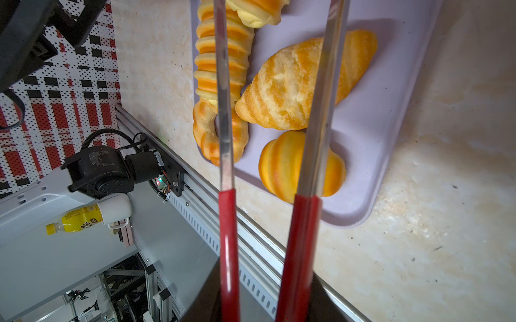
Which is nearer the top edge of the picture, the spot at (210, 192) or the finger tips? The spot at (210, 192)
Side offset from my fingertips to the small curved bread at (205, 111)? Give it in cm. Left by 8 centimeters
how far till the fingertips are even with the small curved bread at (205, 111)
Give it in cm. Around 20 centimeters
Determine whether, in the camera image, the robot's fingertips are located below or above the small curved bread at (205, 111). Below
